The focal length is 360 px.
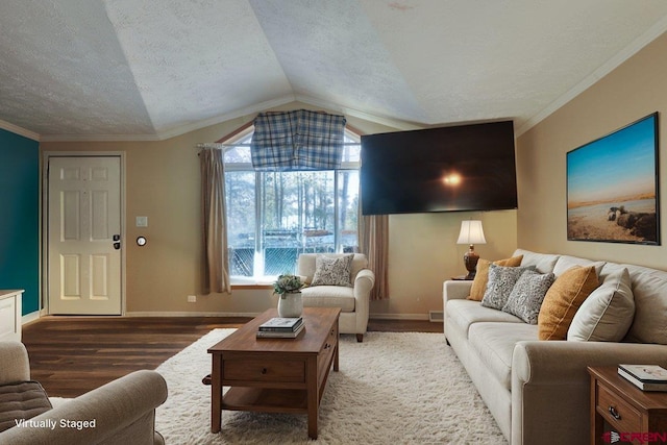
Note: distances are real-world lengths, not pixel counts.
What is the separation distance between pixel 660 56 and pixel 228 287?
4.39 meters

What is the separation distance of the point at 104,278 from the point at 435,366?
4.17 meters

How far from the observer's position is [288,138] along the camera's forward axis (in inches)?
181

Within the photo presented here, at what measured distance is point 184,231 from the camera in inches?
182

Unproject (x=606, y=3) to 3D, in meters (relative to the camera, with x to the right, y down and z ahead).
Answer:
(1.43, -1.14, 1.86)

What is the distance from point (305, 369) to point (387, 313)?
8.91ft

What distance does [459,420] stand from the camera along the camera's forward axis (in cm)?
203

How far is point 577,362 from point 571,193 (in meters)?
1.83

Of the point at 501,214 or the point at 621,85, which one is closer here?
the point at 621,85

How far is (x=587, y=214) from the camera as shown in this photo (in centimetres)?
268

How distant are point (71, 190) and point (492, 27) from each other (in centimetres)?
504

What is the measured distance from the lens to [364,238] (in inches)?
174

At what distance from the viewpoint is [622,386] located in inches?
50.9

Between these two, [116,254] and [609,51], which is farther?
[116,254]

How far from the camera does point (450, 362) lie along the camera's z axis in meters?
2.89

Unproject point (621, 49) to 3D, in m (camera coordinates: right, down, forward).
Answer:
(1.82, -1.10, 2.26)

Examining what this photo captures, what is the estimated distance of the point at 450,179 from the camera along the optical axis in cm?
386

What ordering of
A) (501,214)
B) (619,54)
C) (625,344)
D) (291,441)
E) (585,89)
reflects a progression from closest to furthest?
1. (625,344)
2. (291,441)
3. (619,54)
4. (585,89)
5. (501,214)

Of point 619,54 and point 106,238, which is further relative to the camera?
point 106,238

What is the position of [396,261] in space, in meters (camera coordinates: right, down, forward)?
(0.78, 0.48, 4.43)

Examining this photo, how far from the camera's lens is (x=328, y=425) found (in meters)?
1.97

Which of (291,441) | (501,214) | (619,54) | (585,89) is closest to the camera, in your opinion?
(291,441)

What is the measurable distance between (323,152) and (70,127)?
3.10 metres
